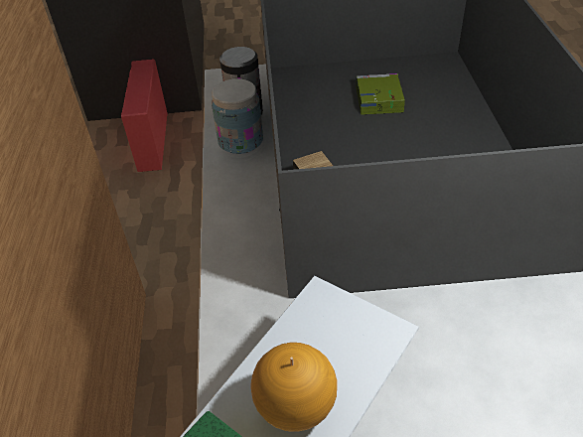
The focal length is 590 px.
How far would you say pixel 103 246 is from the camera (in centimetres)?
136.0

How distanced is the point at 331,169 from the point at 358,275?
7.37 inches

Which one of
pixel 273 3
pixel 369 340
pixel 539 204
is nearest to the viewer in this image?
pixel 369 340

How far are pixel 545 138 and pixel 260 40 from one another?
2.13m

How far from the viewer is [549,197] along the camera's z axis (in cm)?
70.4

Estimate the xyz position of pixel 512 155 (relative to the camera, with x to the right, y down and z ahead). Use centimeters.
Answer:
(24.2, -6.9, 65.5)

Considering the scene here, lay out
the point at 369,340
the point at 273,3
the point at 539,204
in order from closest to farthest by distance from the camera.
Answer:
the point at 369,340, the point at 539,204, the point at 273,3

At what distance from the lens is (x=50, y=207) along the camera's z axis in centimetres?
105.4

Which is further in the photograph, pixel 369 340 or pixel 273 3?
pixel 273 3

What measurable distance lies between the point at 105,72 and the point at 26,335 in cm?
156.4

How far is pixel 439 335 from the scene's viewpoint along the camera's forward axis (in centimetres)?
74.7

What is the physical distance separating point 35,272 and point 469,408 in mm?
693

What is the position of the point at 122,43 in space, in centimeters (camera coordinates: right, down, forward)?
(-61.9, -64.3, 217.7)

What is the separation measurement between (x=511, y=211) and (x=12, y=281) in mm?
703

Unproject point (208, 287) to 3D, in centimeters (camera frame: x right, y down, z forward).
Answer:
(-11.5, 9.6, 82.0)

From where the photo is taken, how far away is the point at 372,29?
1.18m

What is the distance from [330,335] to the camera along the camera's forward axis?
2.071 feet

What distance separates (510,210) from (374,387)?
284 mm

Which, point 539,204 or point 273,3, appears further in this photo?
point 273,3

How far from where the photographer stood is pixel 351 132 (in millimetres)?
1053

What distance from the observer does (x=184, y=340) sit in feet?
5.31

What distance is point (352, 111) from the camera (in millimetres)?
1098
